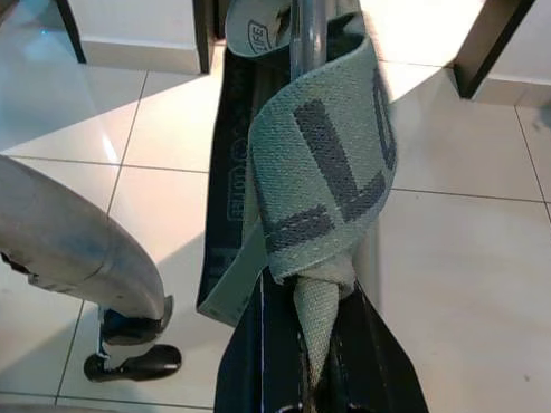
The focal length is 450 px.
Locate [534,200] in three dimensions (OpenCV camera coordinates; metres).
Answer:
(0.599, -0.015, 1.062)

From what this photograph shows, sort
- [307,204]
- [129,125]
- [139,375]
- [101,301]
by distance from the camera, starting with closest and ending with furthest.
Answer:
[307,204], [101,301], [139,375], [129,125]

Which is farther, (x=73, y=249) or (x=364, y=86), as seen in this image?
(x=73, y=249)

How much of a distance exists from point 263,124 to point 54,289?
432 mm

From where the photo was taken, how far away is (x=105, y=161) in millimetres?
1070

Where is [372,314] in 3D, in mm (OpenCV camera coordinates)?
(17, 19, 80)

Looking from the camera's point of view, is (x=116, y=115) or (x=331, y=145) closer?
(x=331, y=145)

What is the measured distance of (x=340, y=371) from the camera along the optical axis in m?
0.068

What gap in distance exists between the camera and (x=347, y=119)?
0.079m

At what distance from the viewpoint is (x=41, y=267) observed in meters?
0.385

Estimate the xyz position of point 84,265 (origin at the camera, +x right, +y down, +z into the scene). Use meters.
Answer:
(-0.178, 0.054, 0.416)

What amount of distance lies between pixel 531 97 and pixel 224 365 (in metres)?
1.355

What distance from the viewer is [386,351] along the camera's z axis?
0.241 ft

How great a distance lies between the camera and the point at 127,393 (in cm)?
82.3

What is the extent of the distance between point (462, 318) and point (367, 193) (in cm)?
93.4

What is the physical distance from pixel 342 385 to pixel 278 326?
1.3 cm

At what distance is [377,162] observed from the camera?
0.273ft

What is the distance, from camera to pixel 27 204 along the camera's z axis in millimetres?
349

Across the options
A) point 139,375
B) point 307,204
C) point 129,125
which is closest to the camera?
point 307,204

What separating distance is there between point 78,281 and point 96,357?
18.49 inches

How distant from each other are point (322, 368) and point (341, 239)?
21 millimetres

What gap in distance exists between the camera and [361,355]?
7.1cm

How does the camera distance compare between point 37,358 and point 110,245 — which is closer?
point 110,245
